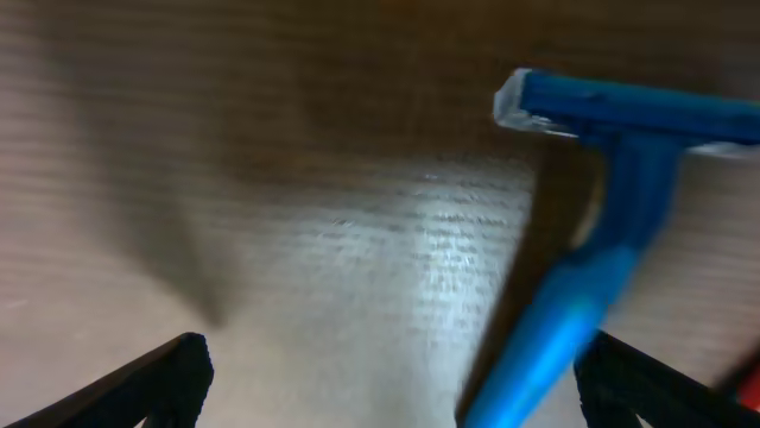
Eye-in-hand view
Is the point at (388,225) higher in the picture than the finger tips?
Yes.
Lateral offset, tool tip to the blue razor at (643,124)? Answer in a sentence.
It's 4.4 cm right.
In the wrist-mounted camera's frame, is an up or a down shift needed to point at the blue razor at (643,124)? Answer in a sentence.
Nudge it up.
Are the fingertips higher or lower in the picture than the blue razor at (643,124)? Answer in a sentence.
The fingertips are lower in the picture.
